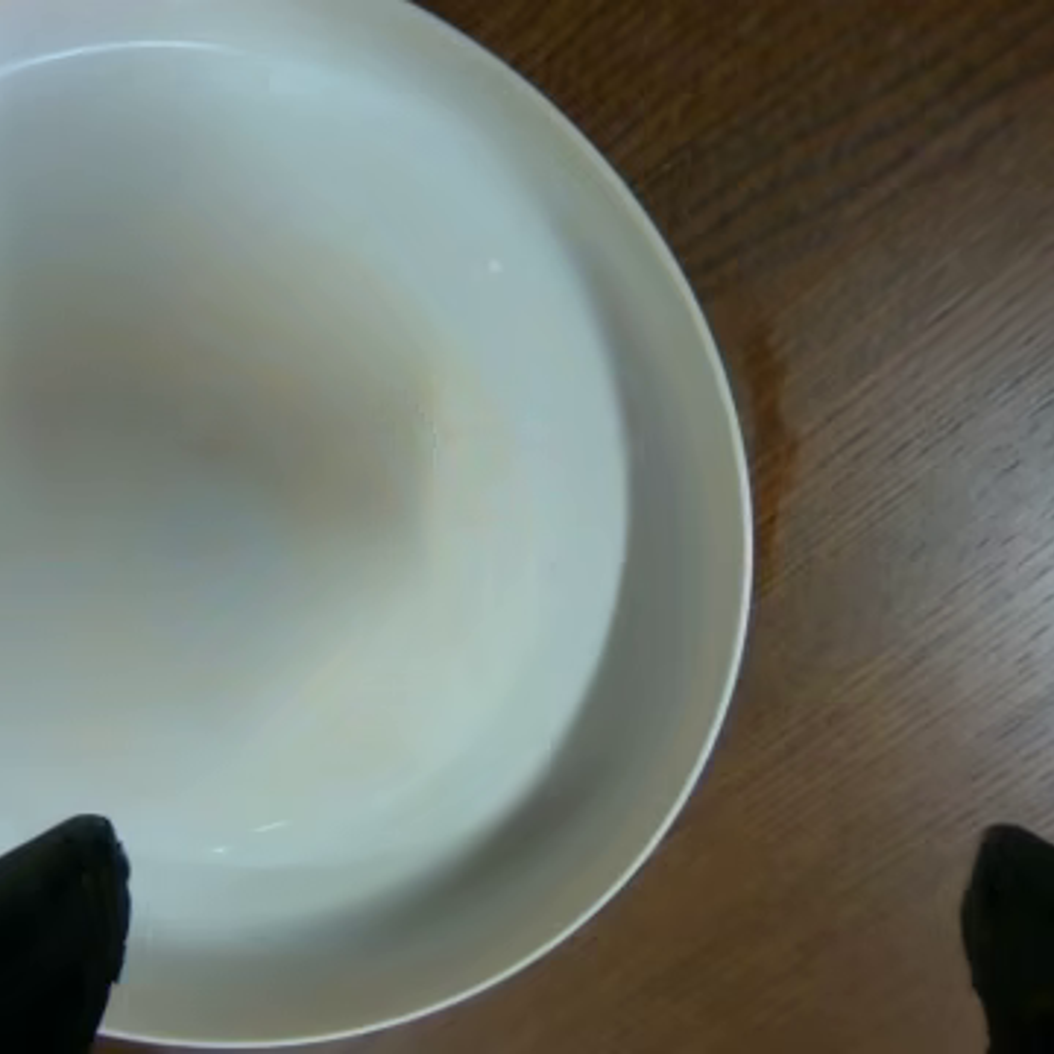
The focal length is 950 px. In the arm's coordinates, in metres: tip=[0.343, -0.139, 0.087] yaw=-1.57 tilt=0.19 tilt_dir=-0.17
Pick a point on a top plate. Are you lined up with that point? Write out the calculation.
Top plate: at (171, 502)
Going straight down, the gripper lands at: (528, 588)
Offset right in the picture ≈ -0.068 m
Offset up in the picture ≈ 0.017 m
Picture right, in the arm's axes = (cos(yaw), sin(yaw)) = (cos(-1.57), sin(-1.57)) = (0.001, -1.000)
Picture up, in the arm's axes = (-sin(yaw), cos(yaw)) = (1.000, 0.001)
Move = offset right × picture right + offset up × picture up = -0.068 × (0.001, -1.000) + 0.017 × (1.000, 0.001) = (0.017, 0.068) m
Goal = tip + move = (0.343, -0.139) + (0.017, 0.068) = (0.360, -0.071) m
Distance to move = √(0.017² + 0.068²) = 0.070 m
Lined up (within 0.02 m)? 0.070 ≥ 0.02, so no
